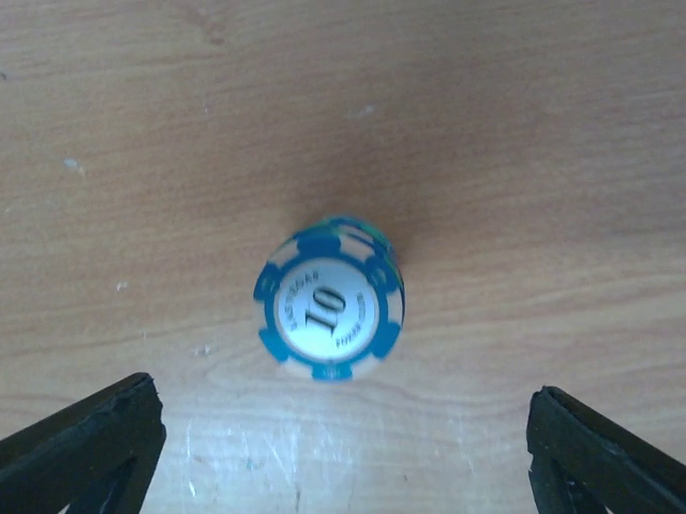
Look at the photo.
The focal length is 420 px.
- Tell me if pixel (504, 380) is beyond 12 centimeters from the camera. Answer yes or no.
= Yes
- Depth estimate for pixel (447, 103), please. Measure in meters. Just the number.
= 0.135
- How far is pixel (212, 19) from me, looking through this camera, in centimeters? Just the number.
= 13.8
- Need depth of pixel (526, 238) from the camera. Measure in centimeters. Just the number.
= 13.9
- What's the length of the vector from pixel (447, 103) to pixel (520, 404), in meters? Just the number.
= 0.107
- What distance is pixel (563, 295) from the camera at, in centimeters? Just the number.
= 14.1
